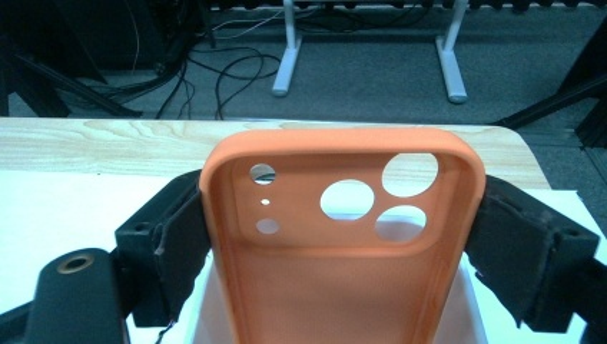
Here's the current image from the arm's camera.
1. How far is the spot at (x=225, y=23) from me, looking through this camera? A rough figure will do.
Looks like 1.87 metres.
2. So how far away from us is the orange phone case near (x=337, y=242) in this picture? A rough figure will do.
I'd estimate 0.10 metres.
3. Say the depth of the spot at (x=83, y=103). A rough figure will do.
Somewhere near 1.37 metres.
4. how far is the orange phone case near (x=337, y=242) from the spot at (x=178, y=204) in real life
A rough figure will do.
About 0.05 metres apart.
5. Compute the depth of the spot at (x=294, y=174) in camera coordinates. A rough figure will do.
The depth is 0.09 metres.
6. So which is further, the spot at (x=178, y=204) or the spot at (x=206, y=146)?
That's the spot at (x=206, y=146).
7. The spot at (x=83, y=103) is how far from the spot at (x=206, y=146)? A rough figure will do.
About 1.38 metres apart.
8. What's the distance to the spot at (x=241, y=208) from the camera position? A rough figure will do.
I'd say 0.09 metres.
